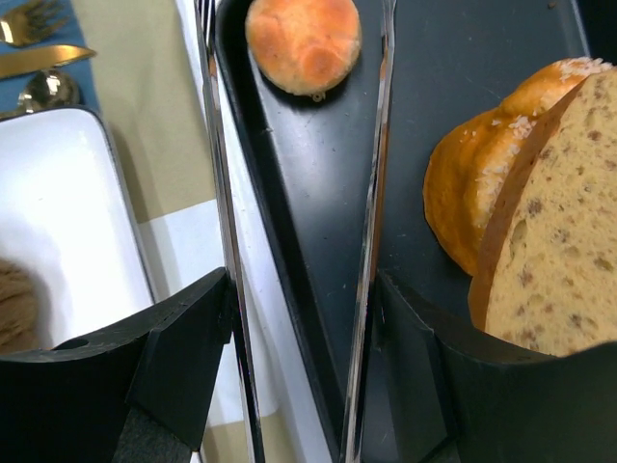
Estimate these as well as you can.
Is the white plate at (67, 231) closer to the right or left edge of the photo?
Options: left | right
left
Would the centre of the photo get closer to the gold cutlery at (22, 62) if the gold cutlery were nudged slightly rightward?
Options: no | yes
yes
A pointer held at the gold cutlery should indicate the orange-brown rounded loaf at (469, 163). Which way in the image does it aim horizontally, left or right?
Options: left | right
right
If a horizontal line swept down the image from its top edge, which would it touch first, the orange-brown rounded loaf or the gold cutlery?
Options: the gold cutlery | the orange-brown rounded loaf
the gold cutlery
For a grab at the centre of this view, which way would the grab be too far relative to the orange-brown rounded loaf, left or right?
Options: left | right
left
